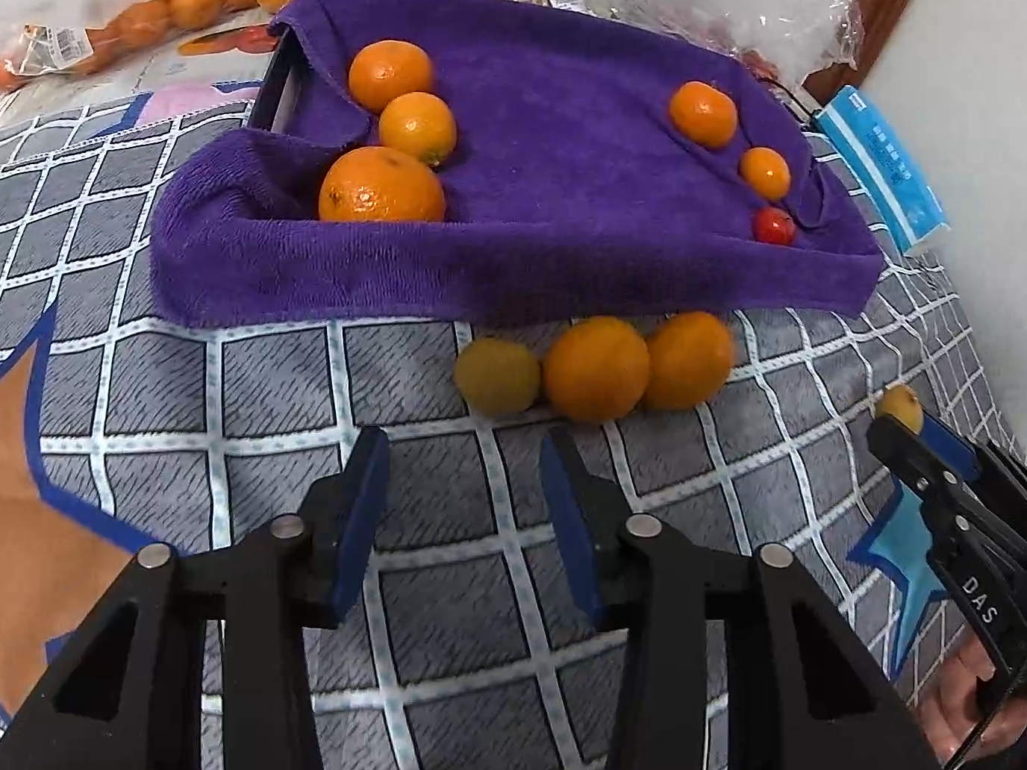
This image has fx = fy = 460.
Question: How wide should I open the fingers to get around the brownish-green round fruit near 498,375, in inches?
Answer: ~1.0 in

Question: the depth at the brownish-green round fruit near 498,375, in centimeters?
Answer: ~13.0 cm

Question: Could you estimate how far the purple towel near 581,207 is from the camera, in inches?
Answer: ~7.4 in

